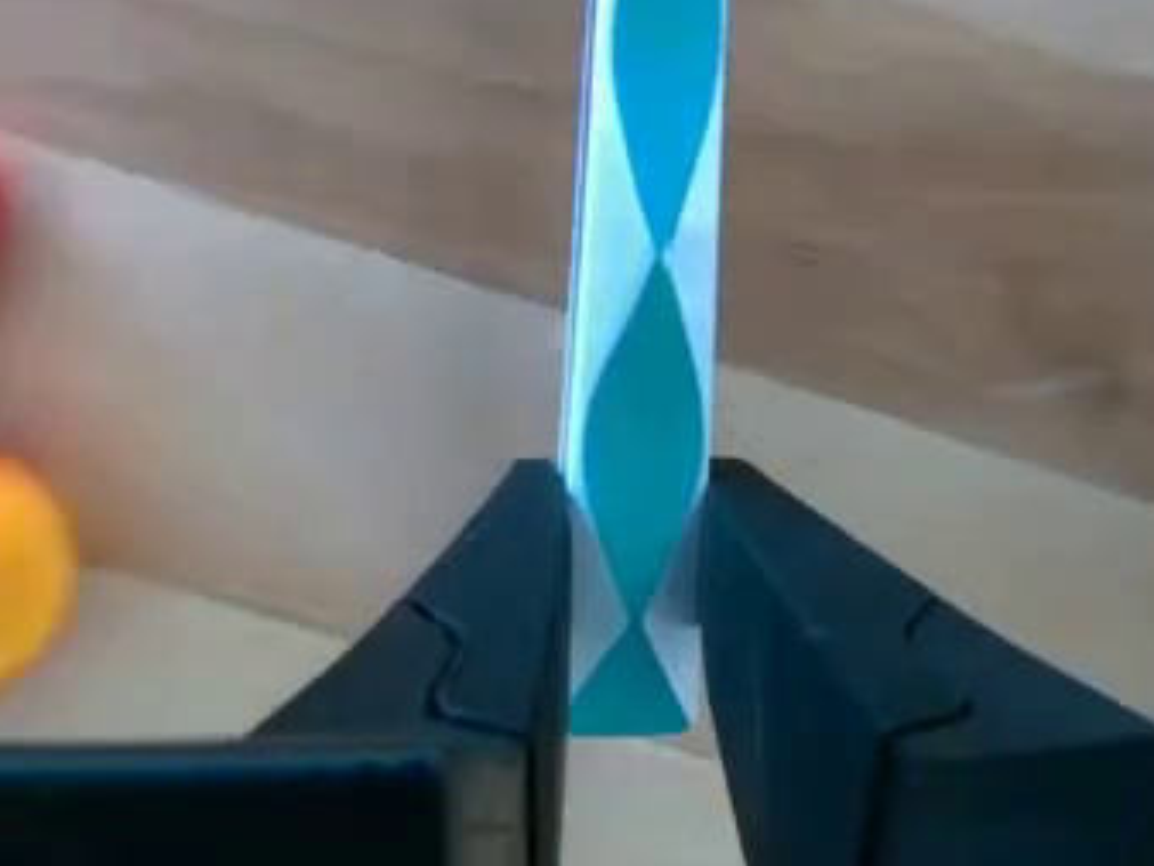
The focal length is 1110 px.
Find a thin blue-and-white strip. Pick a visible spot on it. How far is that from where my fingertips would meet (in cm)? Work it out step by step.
Where the fingertips would meet: at (646, 496), depth ≈ 10.9 cm
Thin blue-and-white strip: at (645, 142), depth ≈ 9.4 cm
Ahead = object depth − fingertip depth = 9.4 − 10.9 = -1.5 cm
Right of the fingertips ≈ -0.2 cm
Down from the fingertips ≈ -3.2 cm
Total distance = √(ahead² + right² + down²) = √((-1.5)² + (-0.2)² + (-3.2)²) = 3.5 cm
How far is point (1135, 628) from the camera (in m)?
0.129
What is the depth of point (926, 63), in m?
0.111
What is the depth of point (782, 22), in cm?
11.1
